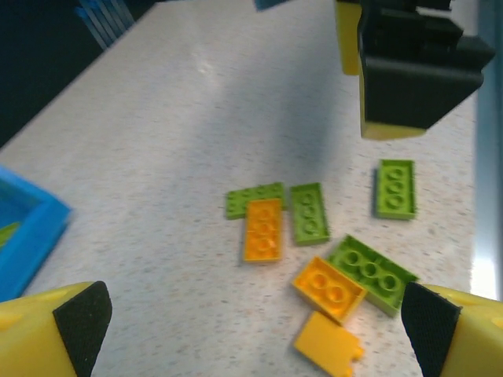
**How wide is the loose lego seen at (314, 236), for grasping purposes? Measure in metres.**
Around 0.033 m

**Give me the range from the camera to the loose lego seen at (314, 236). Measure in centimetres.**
Around 28.1 cm

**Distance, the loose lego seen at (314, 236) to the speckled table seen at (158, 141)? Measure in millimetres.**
Around 273 mm

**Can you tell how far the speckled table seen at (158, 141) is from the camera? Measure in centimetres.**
Around 44.0 cm

